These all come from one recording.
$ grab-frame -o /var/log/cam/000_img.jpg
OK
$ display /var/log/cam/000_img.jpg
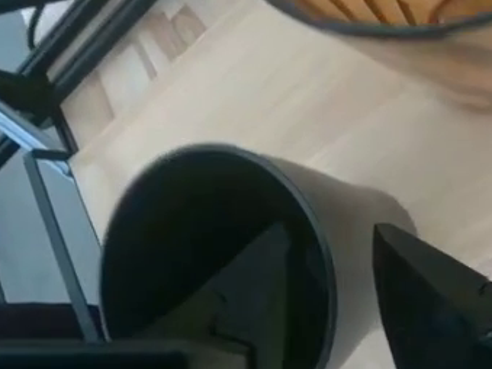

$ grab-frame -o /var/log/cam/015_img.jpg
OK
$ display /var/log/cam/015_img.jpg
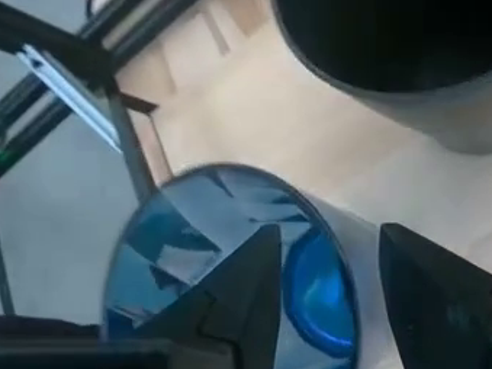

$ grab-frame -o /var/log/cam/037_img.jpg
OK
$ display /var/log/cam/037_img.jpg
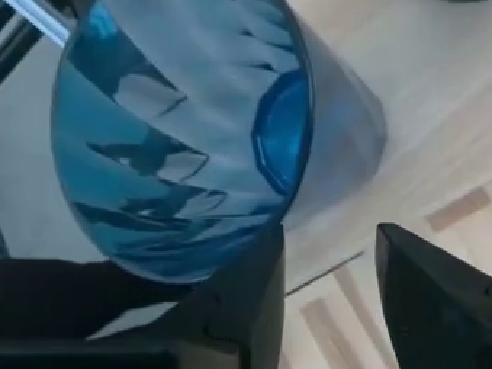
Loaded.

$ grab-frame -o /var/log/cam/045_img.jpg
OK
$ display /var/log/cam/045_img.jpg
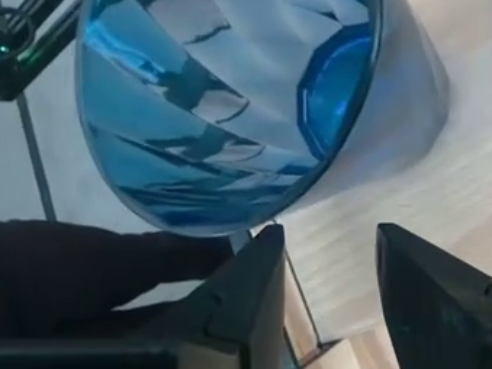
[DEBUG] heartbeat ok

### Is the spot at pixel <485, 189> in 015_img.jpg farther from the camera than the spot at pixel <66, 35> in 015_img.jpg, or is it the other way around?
spot at pixel <66, 35> in 015_img.jpg

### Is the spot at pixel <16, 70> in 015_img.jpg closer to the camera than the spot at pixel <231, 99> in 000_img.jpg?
no

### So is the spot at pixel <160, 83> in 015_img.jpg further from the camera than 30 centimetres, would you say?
yes

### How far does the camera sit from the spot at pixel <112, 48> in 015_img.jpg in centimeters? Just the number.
54.0

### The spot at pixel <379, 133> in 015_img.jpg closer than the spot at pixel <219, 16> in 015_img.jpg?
yes

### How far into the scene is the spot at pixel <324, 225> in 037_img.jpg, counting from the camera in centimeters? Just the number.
22.2

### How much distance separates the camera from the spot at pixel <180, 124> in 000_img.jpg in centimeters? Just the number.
29.9

